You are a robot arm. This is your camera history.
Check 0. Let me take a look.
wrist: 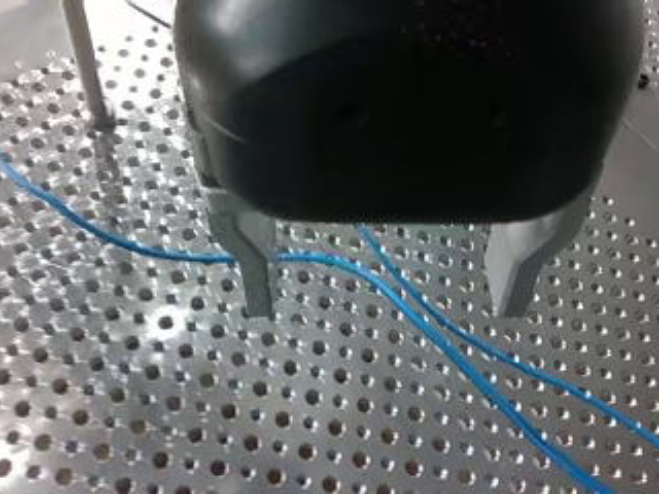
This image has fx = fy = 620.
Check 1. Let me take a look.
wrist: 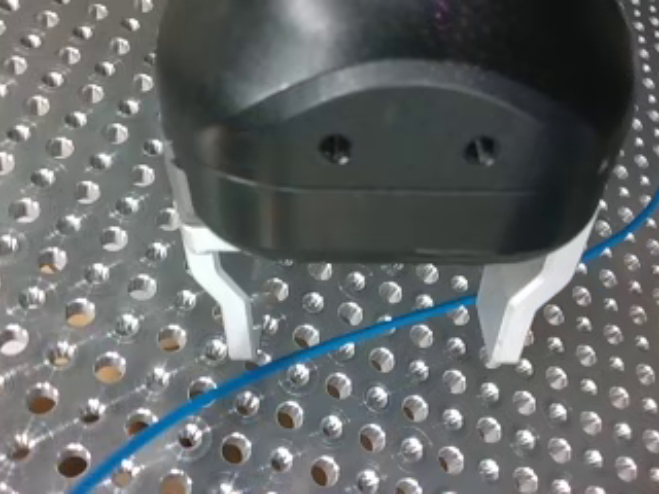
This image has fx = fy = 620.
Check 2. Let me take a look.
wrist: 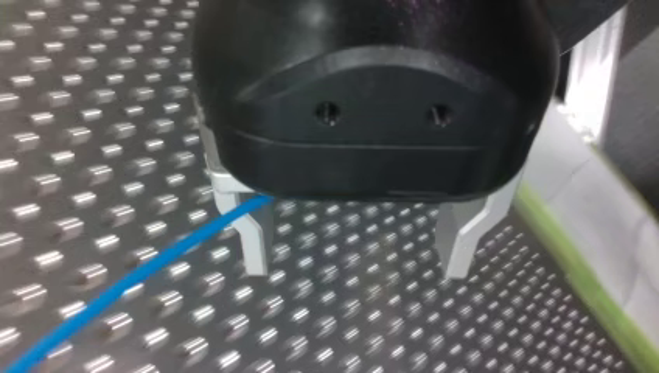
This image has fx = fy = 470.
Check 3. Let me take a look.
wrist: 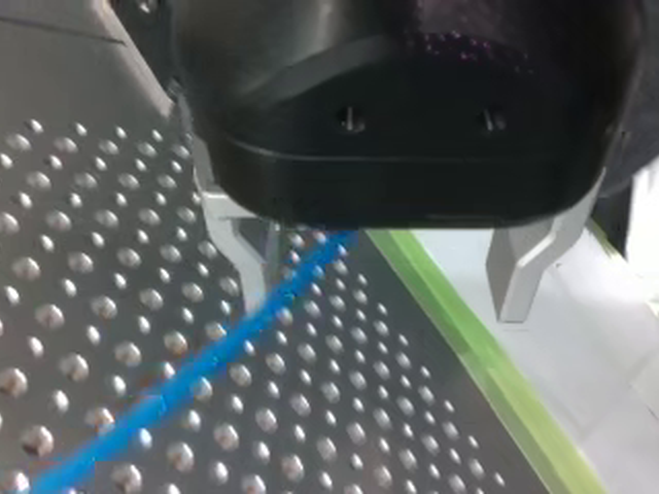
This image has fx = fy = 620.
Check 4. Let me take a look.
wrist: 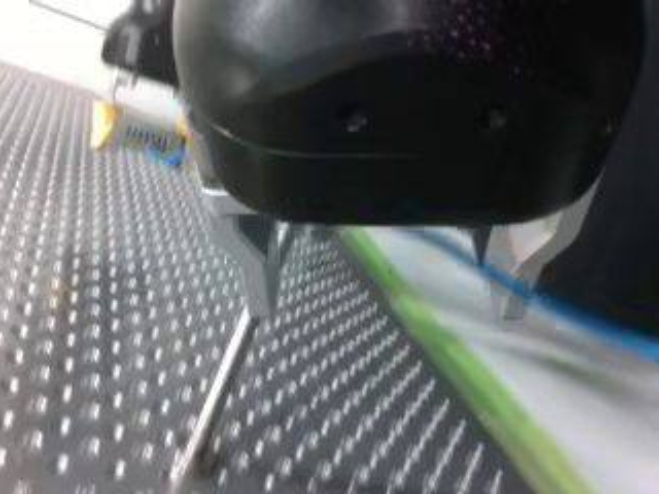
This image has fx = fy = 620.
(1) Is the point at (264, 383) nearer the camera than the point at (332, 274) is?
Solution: Yep
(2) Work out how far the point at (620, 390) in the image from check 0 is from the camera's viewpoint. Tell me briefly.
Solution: Looks like 36.2 centimeters.
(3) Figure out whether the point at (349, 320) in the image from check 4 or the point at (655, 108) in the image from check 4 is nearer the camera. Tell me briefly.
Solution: The point at (349, 320) in the image from check 4 sits closer.
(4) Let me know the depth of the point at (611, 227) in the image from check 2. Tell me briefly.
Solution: Around 54.2 centimeters.
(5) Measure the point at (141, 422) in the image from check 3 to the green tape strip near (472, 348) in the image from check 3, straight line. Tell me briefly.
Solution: It's about 22.1 centimeters.
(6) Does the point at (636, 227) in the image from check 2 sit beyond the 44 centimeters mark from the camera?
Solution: Yep
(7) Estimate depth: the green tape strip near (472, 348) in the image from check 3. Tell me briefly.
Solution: Close to 36.7 centimeters.
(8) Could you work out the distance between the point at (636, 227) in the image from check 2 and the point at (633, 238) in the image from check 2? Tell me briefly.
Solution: ~3.0 centimeters
